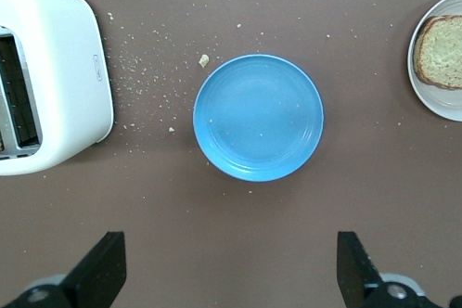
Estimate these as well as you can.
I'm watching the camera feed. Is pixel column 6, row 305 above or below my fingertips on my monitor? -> Below.
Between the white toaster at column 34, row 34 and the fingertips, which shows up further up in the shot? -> The white toaster at column 34, row 34.
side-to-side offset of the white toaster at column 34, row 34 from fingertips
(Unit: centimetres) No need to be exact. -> Left 23 centimeters.
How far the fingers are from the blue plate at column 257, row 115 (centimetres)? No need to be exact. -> 40 centimeters.
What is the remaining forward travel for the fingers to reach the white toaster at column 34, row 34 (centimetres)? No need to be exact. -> 24 centimeters.
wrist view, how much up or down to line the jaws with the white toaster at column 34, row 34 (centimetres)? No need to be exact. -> Up 12 centimeters.
